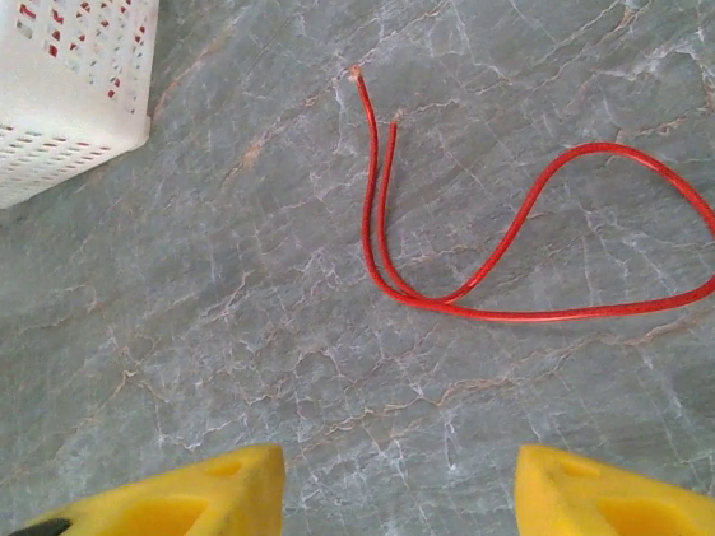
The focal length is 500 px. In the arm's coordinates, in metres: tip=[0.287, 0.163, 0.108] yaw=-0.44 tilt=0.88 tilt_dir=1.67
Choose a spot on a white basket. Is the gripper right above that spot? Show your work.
White basket: at (69, 42)
Going straight down, the gripper lands at: (543, 446)
Gap right in the image ~ -0.237 m
Gap up in the image ~ 0.220 m
Image right, in the arm's axes = (cos(yaw), sin(yaw)) = (cos(-0.44), sin(-0.44)) = (0.905, -0.426)
Image up, in the arm's axes = (-sin(yaw), cos(yaw)) = (0.426, 0.905)
Move = gap right * image right + gap up * image up = -0.237 * (0.905, -0.426) + 0.220 * (0.426, 0.905) = (-0.121, 0.300) m
Target = tip + move = (0.287, 0.163) + (-0.121, 0.300) = (0.166, 0.463) m
Length of the move = sqrt((-0.121)**2 + 0.300**2) = 0.323 m
Lined up (within 0.02 m)? 0.323 >= 0.02, so no
